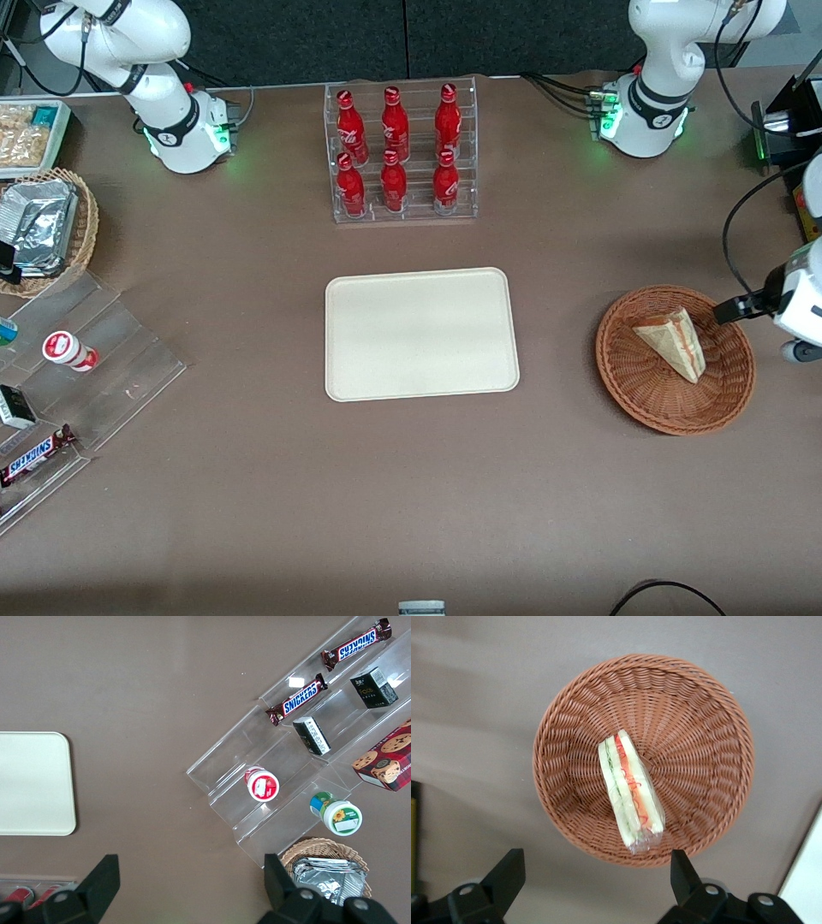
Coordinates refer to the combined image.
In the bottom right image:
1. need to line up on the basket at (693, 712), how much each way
Right by 0.119 meters / up by 0.105 meters
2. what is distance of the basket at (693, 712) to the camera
~0.348 meters
